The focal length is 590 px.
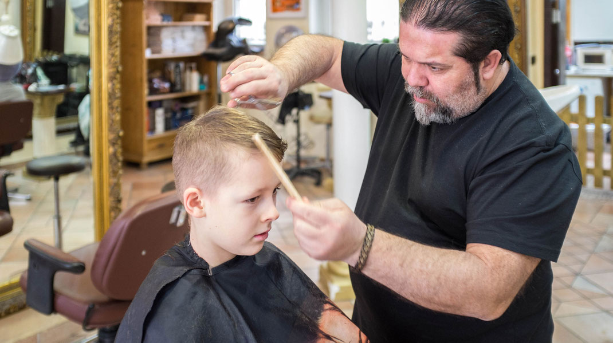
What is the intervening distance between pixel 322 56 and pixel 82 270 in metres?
1.15

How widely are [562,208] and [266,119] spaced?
531 cm

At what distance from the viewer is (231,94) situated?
1.25 metres

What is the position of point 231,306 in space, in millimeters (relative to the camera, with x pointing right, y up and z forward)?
(-167, -298, 1306)

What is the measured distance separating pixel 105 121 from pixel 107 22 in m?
0.48

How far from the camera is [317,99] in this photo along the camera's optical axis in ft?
20.1

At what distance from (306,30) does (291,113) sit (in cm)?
111

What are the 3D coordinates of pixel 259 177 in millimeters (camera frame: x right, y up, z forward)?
(-94, -11, 1184)

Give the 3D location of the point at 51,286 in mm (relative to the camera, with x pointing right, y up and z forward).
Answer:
(-919, -416, 2131)

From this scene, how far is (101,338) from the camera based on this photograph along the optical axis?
2385 millimetres

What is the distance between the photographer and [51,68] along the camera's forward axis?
2.79 metres

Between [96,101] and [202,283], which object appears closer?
[202,283]

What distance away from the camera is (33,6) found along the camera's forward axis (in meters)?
2.67

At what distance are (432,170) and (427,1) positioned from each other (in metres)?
0.36

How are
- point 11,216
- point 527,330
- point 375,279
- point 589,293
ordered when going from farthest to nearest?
point 589,293
point 11,216
point 527,330
point 375,279

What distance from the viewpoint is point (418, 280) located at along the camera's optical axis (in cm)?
108

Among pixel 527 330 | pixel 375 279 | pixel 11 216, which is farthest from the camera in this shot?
pixel 11 216

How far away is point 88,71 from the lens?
9.48 ft

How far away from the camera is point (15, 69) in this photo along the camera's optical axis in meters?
2.63

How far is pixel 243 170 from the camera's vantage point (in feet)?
3.86

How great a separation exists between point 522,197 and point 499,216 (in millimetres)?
56

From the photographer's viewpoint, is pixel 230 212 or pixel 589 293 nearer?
pixel 230 212

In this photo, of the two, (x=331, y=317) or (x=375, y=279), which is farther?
(x=331, y=317)
